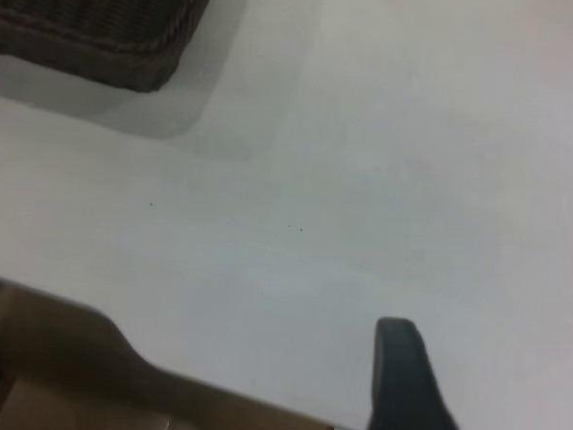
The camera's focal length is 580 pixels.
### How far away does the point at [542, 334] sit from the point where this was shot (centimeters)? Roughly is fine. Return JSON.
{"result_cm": 43}

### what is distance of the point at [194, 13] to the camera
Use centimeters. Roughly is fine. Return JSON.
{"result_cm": 40}

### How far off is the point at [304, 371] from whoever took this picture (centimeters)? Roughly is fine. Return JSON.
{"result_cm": 41}

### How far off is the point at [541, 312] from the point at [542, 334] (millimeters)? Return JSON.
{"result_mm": 16}

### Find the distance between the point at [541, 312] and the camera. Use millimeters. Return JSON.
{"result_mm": 439}

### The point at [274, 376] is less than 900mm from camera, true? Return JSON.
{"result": true}

